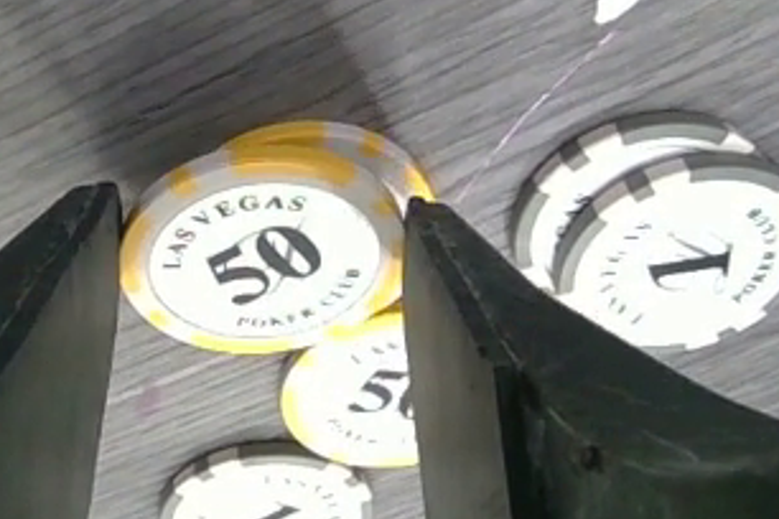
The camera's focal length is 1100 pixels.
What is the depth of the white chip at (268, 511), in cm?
20.3
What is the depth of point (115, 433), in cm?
19.0
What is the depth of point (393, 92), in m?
0.152
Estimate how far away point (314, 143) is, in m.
0.151
